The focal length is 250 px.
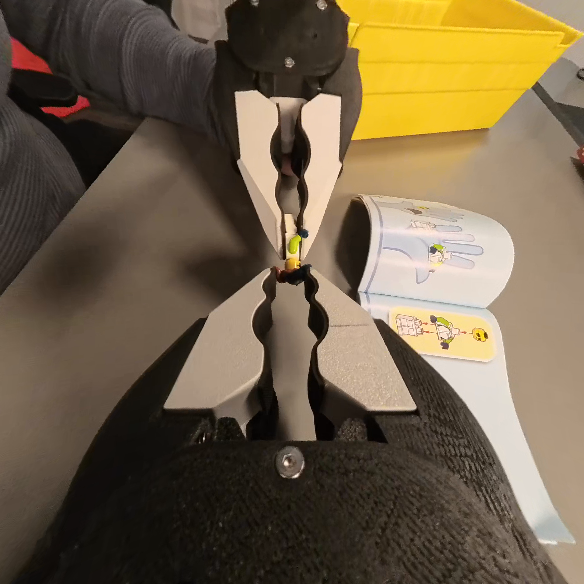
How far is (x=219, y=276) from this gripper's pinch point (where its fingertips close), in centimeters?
6.4

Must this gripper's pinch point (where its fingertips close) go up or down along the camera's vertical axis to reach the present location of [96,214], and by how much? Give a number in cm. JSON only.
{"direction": "up", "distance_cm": 4.9}

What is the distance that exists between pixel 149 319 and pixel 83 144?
304mm

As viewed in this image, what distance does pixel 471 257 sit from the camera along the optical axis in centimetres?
17.4

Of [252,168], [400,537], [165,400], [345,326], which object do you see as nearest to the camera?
[400,537]

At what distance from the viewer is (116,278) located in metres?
0.17

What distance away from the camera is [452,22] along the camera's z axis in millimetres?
370

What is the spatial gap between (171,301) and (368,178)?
0.760ft

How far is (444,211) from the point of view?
20.5 cm

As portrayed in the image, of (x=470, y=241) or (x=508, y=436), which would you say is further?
(x=470, y=241)

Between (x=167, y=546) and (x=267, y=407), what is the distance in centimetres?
10.4

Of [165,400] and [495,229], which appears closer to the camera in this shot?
[165,400]

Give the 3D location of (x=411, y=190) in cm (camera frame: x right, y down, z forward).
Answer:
(12.9, -10.9, 26.3)

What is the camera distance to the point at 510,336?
18.8 centimetres

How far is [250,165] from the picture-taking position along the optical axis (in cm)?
14.6

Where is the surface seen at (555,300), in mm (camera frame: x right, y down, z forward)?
(227, 7, 211)

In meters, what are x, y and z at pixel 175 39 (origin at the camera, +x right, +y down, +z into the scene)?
(-0.105, -0.228, 0.221)

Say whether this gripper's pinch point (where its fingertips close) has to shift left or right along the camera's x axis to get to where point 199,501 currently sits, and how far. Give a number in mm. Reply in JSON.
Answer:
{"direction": "left", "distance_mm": 17}

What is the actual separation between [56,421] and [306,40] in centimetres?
25.7

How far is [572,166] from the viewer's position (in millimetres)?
328

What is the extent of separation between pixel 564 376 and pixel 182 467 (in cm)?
25.5

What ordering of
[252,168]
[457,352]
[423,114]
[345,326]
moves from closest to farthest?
[345,326], [252,168], [457,352], [423,114]

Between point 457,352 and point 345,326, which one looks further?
point 457,352

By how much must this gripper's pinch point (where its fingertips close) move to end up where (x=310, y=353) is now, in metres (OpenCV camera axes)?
(0.013, 0.055, 0.012)

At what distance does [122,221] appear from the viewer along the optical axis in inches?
7.88

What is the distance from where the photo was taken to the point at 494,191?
0.919 ft

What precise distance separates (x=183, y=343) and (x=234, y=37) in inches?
6.96
